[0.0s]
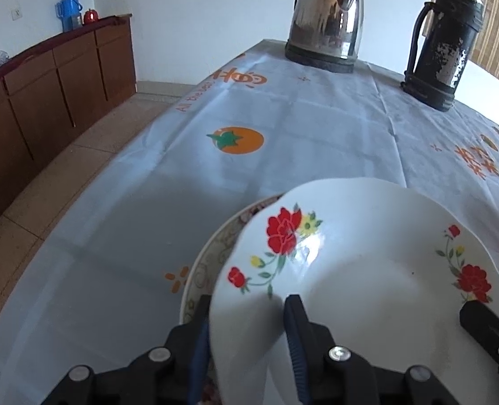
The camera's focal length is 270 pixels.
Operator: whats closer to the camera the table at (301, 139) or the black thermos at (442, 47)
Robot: The table
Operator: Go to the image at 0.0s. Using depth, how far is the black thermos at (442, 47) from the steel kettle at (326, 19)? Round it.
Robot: 25 centimetres
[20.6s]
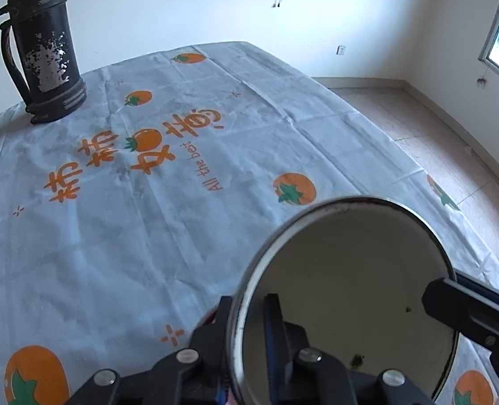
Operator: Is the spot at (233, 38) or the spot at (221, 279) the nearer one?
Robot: The spot at (221, 279)
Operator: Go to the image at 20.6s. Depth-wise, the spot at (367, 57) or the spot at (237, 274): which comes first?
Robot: The spot at (237, 274)
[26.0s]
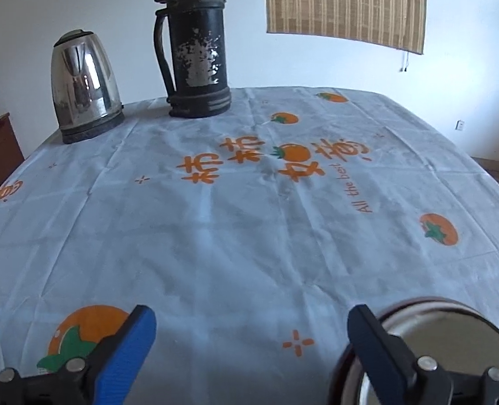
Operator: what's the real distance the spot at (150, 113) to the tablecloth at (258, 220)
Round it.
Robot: 45 centimetres
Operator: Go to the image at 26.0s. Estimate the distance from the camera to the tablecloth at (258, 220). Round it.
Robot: 27 centimetres
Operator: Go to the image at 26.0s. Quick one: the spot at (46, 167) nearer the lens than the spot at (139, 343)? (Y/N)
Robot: N
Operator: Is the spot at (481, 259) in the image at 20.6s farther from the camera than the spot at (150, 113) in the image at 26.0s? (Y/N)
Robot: N
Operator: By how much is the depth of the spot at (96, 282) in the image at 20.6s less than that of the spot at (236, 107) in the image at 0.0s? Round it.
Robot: 10 centimetres
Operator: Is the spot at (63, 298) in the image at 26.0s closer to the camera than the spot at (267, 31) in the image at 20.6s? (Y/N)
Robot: Y
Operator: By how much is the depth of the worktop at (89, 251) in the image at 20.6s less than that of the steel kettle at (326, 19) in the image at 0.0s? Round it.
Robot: 20 centimetres
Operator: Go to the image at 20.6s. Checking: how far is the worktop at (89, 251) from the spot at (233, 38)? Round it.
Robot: 194 centimetres
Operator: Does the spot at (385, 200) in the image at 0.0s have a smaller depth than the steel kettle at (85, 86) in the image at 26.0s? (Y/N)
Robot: Y
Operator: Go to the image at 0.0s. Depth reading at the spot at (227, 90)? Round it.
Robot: 37 centimetres
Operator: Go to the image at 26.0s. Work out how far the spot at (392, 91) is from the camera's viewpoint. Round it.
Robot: 175 centimetres
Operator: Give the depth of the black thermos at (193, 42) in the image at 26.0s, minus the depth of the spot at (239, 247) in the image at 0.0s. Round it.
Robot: 32 centimetres
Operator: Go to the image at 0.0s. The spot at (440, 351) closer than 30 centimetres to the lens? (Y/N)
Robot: Y
